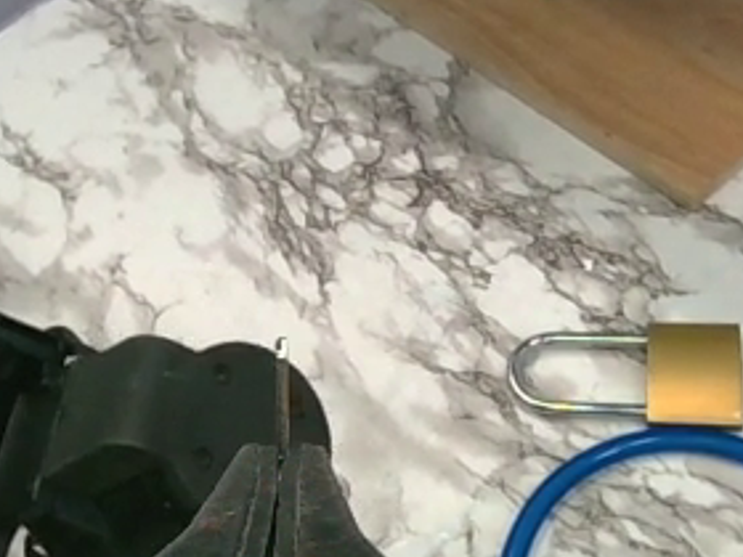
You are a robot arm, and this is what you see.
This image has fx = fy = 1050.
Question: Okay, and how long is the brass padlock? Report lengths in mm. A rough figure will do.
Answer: 113mm

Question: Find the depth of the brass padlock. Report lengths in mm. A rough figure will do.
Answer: 515mm

